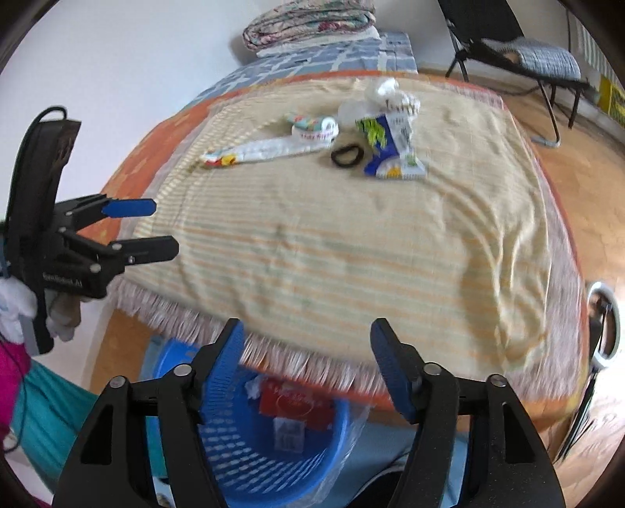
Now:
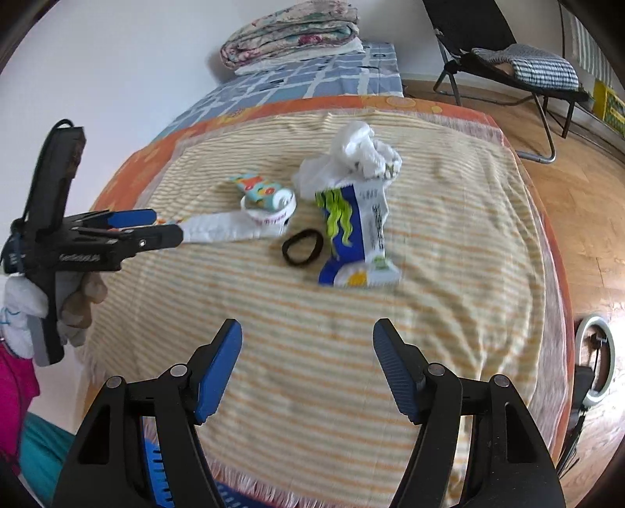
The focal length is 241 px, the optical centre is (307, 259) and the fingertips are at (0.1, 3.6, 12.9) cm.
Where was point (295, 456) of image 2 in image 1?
[351, 316]
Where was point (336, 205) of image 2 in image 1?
[372, 128]
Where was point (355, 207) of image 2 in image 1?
[387, 129]
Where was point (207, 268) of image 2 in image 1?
[261, 176]
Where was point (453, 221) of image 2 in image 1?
[463, 146]
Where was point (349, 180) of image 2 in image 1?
[381, 113]
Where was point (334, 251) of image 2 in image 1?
[375, 151]
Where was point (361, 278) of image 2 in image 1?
[397, 172]
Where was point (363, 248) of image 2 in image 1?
[397, 150]
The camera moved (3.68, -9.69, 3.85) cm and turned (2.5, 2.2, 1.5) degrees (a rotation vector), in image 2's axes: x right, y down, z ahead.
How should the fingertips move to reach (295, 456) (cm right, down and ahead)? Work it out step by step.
In image 1: (351, 316)
Lens distortion: too large to triangulate
Depth ≈ 13.3 cm
Right of the camera ≈ -0.9 cm
Down from the camera ≈ 14.4 cm
Offset = (right, down, depth) − fingertips = (-0.9, 14.4, 13.3) − (0.1, 3.6, 12.9) = (-1.0, 10.8, 0.4) cm
If I closed now, would that point be between the fingertips? no
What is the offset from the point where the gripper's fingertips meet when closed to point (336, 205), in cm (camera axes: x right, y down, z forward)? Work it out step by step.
In image 1: (372, 128)
Lens distortion: too large to triangulate
Depth ≈ 22.0 cm
Right of the camera ≈ 2.7 cm
Down from the camera ≈ -5.1 cm
Offset = (right, down, depth) − fingertips = (2.7, -5.1, 22.0) − (0.1, 3.6, 12.9) = (2.6, -8.7, 9.1) cm
If I closed now, would that point be between the fingertips? no
